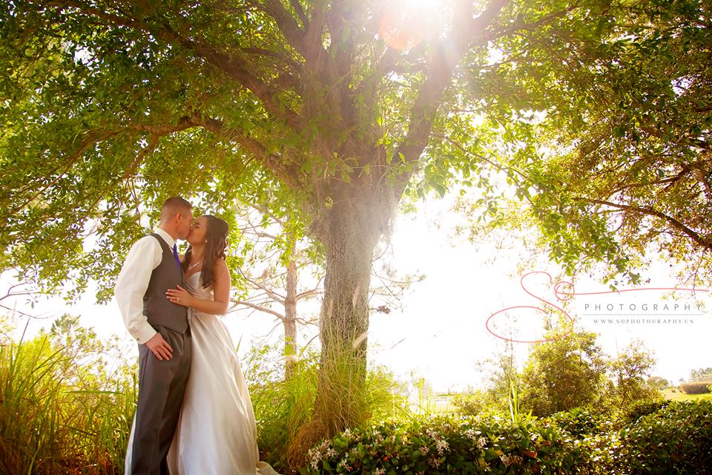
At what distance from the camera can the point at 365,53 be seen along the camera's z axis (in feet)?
18.4

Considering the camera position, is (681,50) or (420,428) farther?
(681,50)

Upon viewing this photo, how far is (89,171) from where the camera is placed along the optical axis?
5.85 m

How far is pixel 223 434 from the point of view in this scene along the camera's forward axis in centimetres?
348

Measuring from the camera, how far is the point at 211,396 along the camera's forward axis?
139 inches

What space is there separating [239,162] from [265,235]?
5.98m

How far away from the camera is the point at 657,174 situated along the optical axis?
8.94 metres

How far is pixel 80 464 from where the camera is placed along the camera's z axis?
150 inches

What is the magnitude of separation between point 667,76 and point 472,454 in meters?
5.44

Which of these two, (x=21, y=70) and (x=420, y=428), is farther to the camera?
(x=21, y=70)

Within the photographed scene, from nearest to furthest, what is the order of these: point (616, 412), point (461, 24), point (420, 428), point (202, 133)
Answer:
point (420, 428)
point (461, 24)
point (202, 133)
point (616, 412)

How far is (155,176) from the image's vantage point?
674 cm

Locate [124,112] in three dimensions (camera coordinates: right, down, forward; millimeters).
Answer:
(-2433, -1316, 4863)

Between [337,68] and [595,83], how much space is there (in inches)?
116

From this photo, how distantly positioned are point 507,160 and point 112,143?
5.55 m

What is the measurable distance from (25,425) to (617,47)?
6.49 m

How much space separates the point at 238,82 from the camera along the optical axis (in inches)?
197

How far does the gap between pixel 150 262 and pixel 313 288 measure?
33.9 feet

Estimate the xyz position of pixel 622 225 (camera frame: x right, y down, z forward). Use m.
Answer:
(5.62, -0.26, 9.73)

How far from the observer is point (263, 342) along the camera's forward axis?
966cm

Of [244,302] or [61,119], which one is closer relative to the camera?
[61,119]

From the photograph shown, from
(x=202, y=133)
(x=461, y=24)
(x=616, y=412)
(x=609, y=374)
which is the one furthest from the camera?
(x=609, y=374)

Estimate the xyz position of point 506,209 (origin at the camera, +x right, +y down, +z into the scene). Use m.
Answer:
(3.32, -0.62, 10.22)
